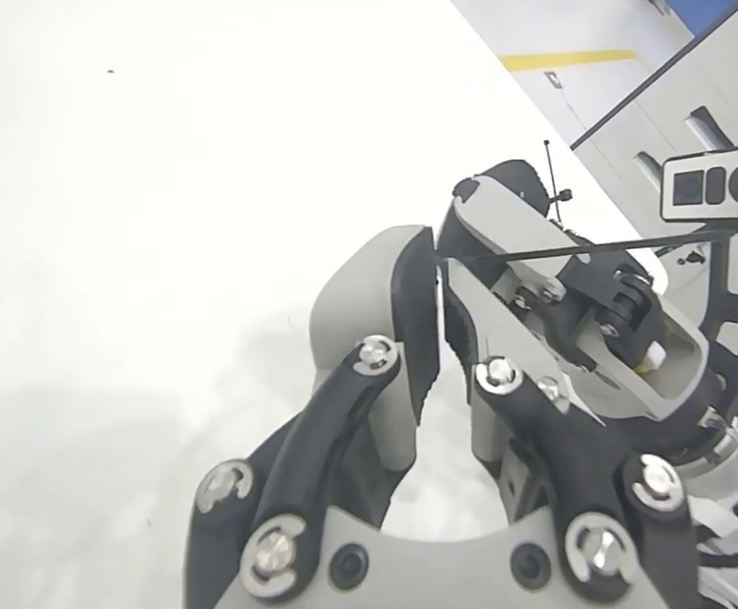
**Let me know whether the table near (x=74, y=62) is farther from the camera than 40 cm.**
no

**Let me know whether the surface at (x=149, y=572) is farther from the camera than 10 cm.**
yes

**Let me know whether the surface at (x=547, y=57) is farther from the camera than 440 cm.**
no

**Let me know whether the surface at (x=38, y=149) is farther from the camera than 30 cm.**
no

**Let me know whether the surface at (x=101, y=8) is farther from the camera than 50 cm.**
no

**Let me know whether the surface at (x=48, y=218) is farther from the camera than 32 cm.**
no

